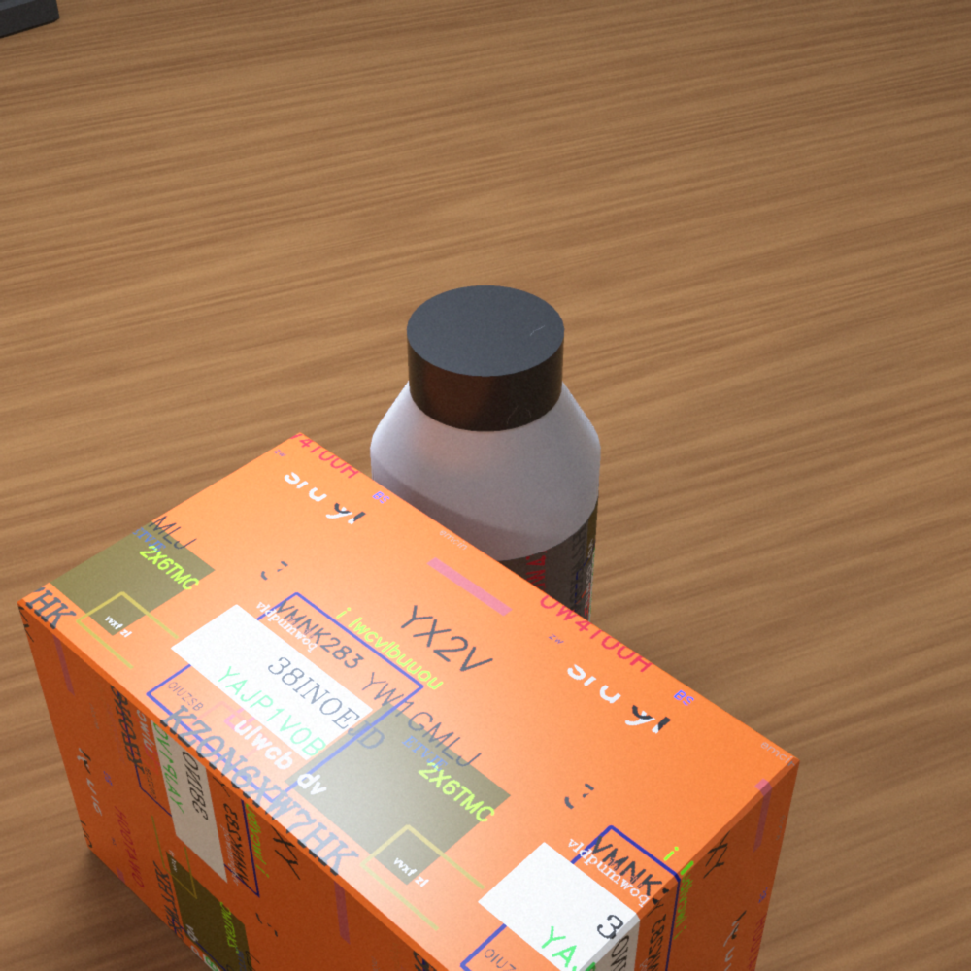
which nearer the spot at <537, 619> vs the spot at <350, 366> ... The spot at <537, 619>.
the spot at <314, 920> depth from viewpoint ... 9.2 inches.
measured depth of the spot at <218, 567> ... 10.5 inches.
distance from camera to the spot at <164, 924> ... 11.7 inches.
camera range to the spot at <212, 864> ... 10.1 inches.
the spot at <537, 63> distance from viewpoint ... 23.1 inches.
